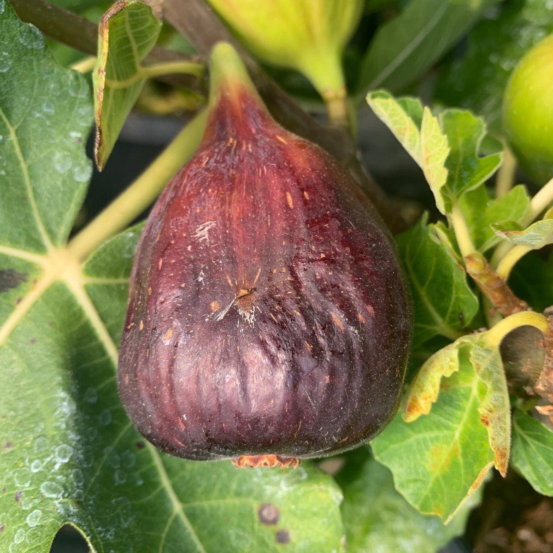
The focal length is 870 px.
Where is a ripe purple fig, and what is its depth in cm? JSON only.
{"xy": [261, 298], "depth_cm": 12.1}
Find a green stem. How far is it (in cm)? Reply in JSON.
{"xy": [139, 191], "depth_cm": 15.7}
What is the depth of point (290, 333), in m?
0.119
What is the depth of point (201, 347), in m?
0.121
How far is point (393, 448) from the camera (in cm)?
14.5
